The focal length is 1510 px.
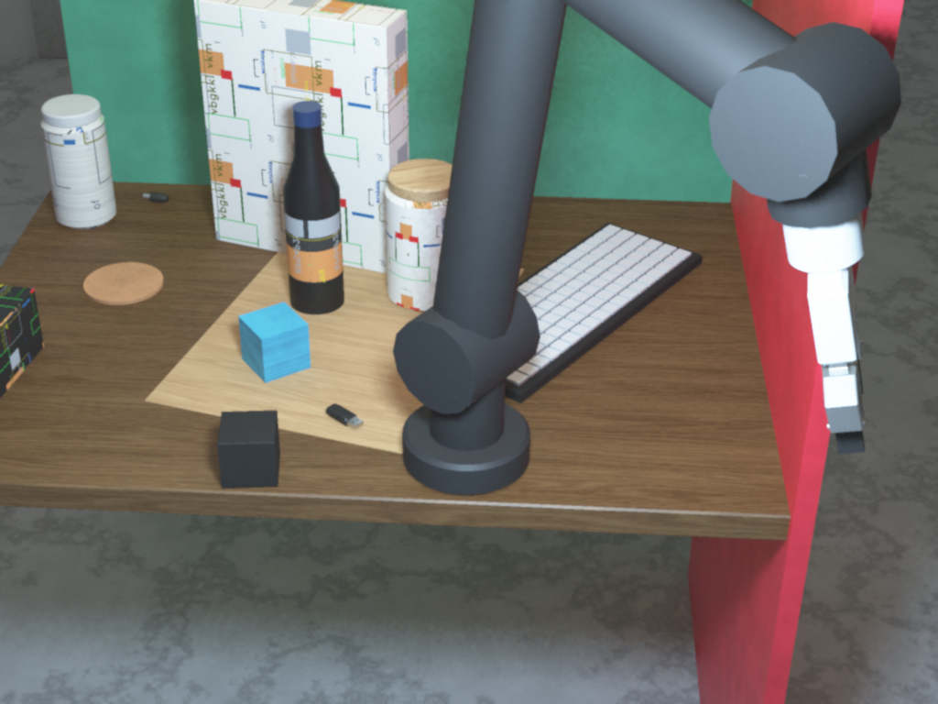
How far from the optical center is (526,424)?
141.8cm

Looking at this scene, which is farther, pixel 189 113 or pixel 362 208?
pixel 189 113

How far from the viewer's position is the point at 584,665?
206.1 cm

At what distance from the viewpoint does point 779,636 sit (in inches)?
56.17

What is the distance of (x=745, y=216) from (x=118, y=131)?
85.2cm

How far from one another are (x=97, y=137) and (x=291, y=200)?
12.45 inches

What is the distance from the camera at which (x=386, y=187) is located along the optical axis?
5.305ft

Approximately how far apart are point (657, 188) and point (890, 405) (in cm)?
79.4

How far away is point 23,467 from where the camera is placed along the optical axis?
1412 millimetres

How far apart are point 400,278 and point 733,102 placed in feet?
2.295

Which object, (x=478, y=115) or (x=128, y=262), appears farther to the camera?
(x=128, y=262)

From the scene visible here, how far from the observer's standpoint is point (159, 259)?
174.5 cm

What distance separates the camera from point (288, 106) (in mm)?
1653

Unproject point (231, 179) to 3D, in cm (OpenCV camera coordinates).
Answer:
(-27.2, -19.8, 173.2)

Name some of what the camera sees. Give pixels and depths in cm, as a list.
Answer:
- coaster (123, 283): 169.1 cm
- plug (343, 416): 146.9 cm

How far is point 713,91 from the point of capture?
3.329ft

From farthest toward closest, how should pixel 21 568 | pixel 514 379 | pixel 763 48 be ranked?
pixel 21 568 → pixel 514 379 → pixel 763 48

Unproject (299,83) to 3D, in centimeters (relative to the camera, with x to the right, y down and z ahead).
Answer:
(-18.4, -28.9, 163.3)
